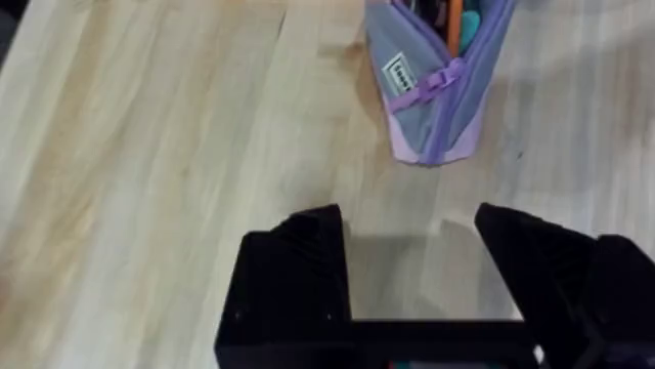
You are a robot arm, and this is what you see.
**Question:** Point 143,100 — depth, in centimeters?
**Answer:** Close to 39.0 cm.

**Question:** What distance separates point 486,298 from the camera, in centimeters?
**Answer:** Point 486,298 sits about 30.3 cm away.

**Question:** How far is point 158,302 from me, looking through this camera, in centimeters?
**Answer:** Looks like 34.1 cm.

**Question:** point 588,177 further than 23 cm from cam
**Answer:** Yes.

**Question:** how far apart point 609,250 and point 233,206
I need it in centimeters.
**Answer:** Approximately 28.2 cm.

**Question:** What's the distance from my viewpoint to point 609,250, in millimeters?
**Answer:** The depth is 158 mm.

